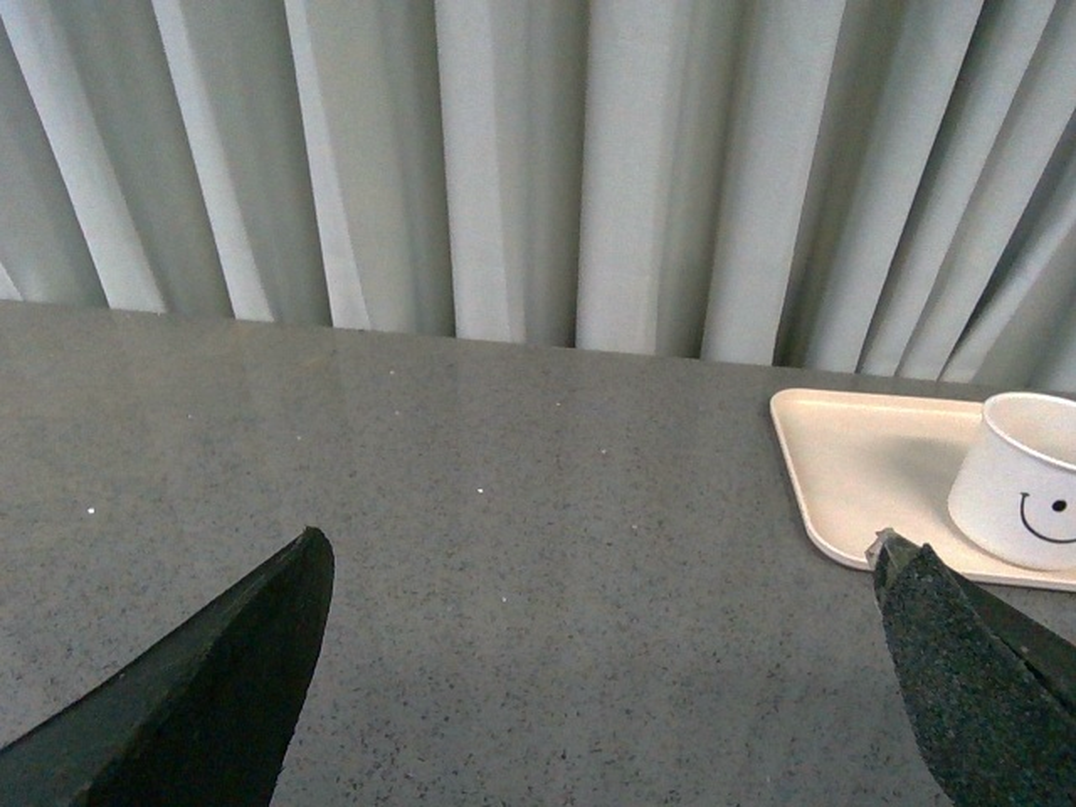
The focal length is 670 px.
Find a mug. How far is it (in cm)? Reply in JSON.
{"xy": [1024, 478], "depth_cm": 40.2}
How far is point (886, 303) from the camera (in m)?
0.63
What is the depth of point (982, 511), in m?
0.43
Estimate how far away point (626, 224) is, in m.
0.61
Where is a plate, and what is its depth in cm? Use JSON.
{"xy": [858, 464], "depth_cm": 52.6}
